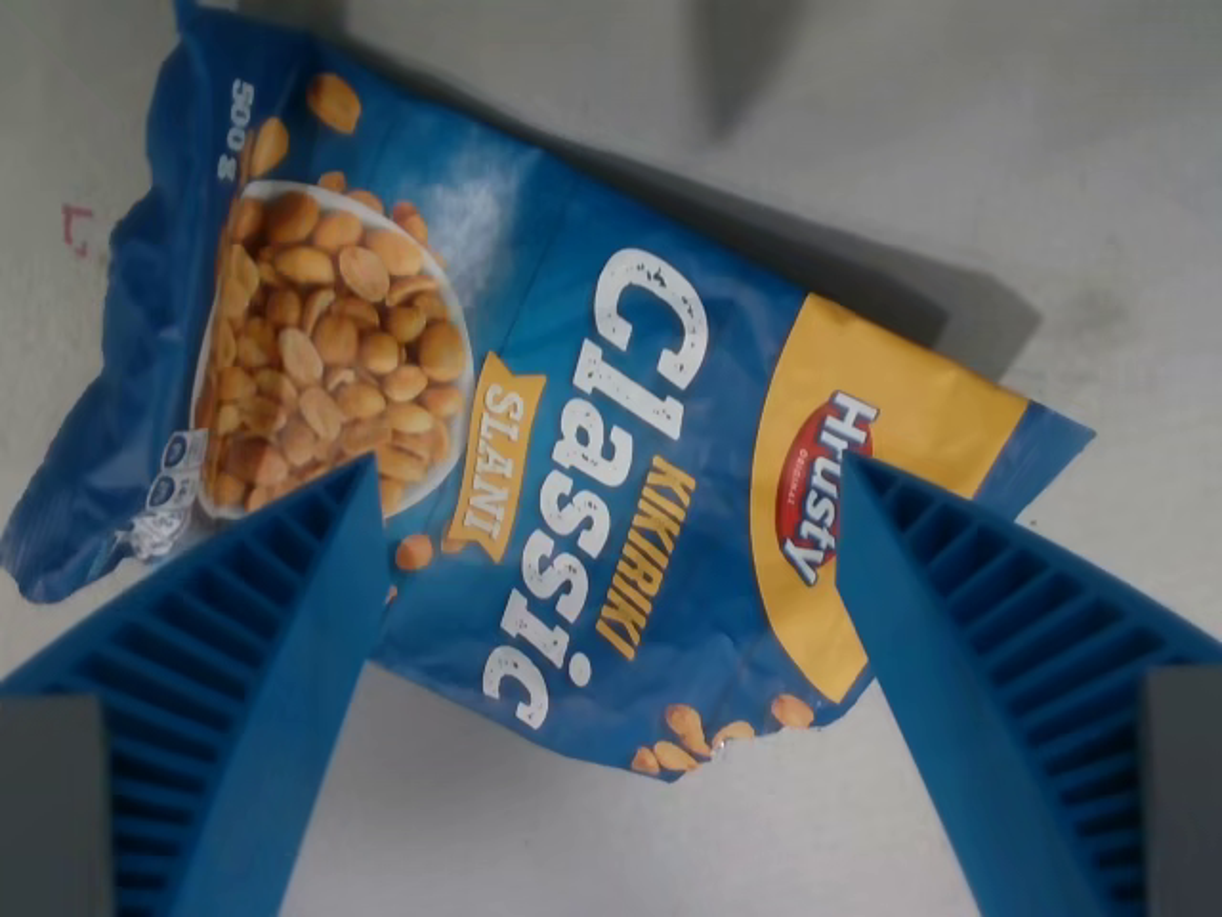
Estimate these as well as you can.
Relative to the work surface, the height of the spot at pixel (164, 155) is 2.9 cm.
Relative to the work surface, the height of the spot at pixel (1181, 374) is 0.0 cm.
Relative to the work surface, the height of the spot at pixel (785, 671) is 3.4 cm.
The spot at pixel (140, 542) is 3.3 cm above the work surface.
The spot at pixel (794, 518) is 2.7 cm above the work surface.
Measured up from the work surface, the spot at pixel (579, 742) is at 2.3 cm.
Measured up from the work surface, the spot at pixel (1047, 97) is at 0.0 cm.
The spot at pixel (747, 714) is 3.3 cm above the work surface.
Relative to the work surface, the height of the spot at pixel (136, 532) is 3.5 cm.
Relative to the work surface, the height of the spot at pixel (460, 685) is 1.6 cm.
